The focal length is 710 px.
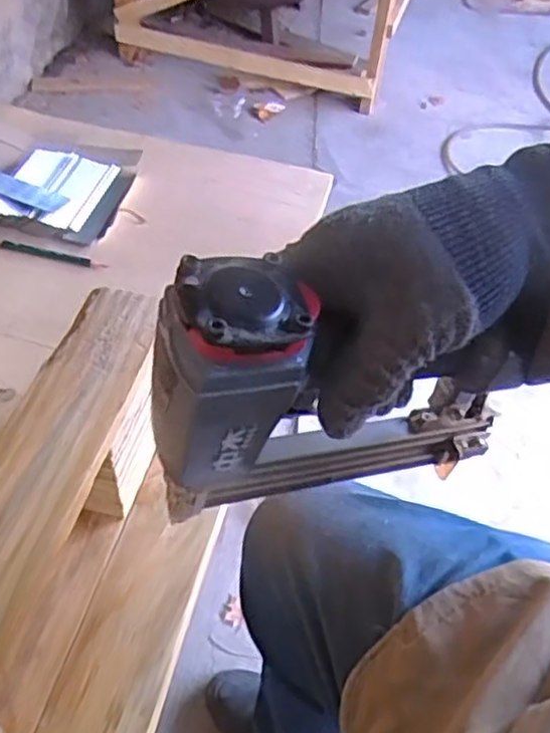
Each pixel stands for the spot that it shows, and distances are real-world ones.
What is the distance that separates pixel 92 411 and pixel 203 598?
724mm

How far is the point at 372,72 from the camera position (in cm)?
173.7

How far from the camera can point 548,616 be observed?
472mm

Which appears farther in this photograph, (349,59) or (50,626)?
(349,59)

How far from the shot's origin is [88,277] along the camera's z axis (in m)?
0.668

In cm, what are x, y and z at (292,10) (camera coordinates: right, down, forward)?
(4.4, -92.6, 184.2)

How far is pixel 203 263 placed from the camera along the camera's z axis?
0.971ft

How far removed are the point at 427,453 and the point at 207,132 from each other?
152.6cm

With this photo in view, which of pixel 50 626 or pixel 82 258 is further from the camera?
pixel 82 258

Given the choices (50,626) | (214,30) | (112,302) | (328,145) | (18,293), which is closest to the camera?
(50,626)

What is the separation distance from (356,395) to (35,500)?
0.620 feet

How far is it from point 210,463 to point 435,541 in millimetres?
310

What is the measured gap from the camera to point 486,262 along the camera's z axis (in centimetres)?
29.9

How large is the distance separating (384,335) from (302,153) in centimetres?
160.6

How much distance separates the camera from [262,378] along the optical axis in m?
0.290

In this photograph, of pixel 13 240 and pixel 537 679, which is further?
pixel 13 240

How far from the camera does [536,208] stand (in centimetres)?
30.0

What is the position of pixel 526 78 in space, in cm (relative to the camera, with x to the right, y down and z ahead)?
(67.1, -77.1, 191.2)

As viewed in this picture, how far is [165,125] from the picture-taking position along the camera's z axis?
1812 mm

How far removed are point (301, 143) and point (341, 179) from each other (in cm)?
19.6

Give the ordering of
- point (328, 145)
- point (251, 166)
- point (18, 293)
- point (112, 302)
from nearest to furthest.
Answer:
point (112, 302) → point (18, 293) → point (251, 166) → point (328, 145)

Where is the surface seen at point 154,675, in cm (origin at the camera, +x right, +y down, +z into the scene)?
(-7.2, 18.4, 42.8)

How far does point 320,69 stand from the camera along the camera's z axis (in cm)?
177.1
